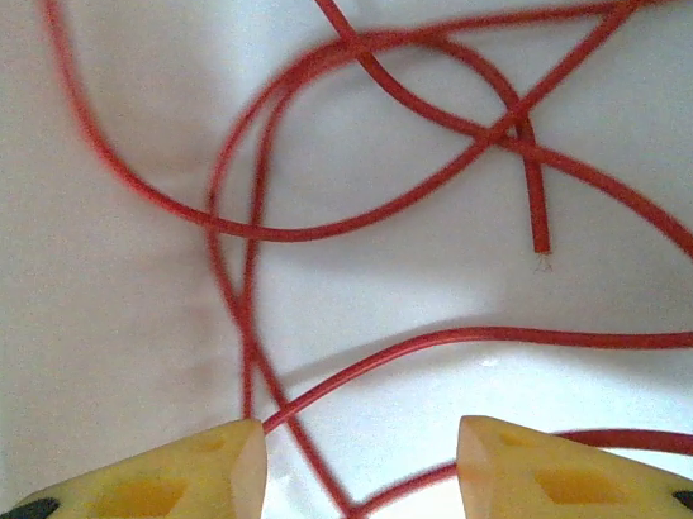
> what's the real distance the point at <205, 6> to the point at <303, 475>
0.124 meters
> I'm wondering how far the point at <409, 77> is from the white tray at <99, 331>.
0.087 meters
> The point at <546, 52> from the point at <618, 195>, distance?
0.033 meters
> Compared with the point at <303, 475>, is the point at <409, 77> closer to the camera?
yep
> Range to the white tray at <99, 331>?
0.104 meters
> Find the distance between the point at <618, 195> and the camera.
0.098 meters
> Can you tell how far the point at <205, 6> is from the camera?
0.114 meters
